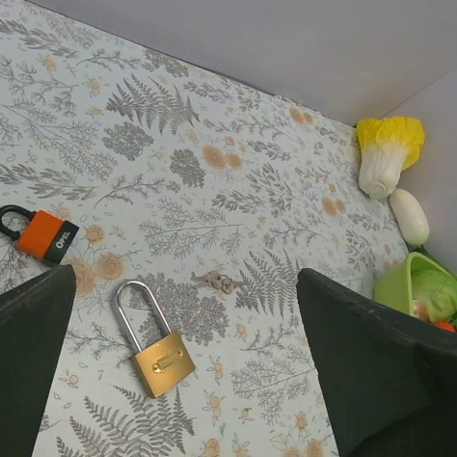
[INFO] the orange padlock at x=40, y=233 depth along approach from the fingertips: 13.5 centimetres
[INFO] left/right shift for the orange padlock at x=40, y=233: left 13.5 centimetres
